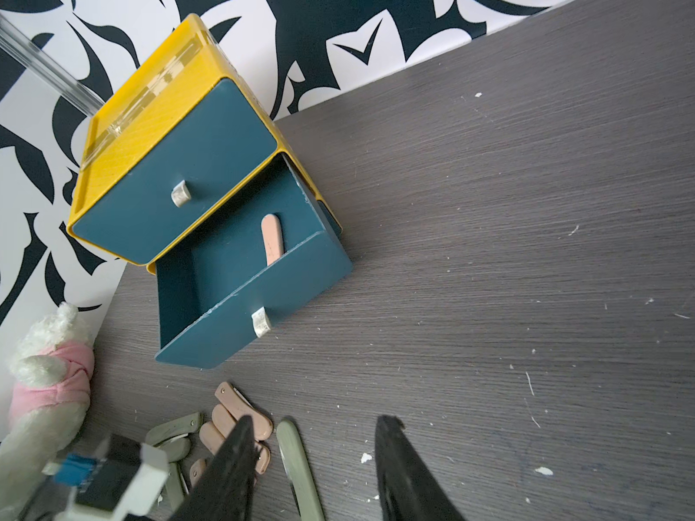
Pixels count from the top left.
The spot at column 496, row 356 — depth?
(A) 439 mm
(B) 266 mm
(B) 266 mm
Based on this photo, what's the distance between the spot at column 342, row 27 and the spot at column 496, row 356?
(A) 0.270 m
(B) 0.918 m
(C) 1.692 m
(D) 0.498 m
(D) 0.498 m
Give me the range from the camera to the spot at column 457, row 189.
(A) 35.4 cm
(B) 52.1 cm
(A) 35.4 cm
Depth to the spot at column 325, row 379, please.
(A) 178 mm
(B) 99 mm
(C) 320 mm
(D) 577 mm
(C) 320 mm
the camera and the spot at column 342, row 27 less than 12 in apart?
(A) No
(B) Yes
(A) No
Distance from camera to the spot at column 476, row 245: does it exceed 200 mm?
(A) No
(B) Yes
(B) Yes
